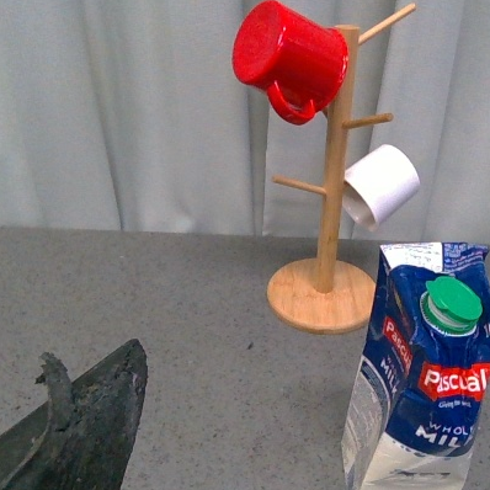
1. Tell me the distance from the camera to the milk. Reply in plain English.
Close to 26.5 centimeters.
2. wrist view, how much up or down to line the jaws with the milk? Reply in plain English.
12.0 centimeters down in the tool frame.
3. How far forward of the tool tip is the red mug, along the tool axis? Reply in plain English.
Roughly 32.1 centimeters ahead of the tips.
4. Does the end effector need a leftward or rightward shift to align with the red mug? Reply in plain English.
For the red mug, it's left.
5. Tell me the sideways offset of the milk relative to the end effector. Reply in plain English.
5.4 centimeters to the right to line up with the milk.
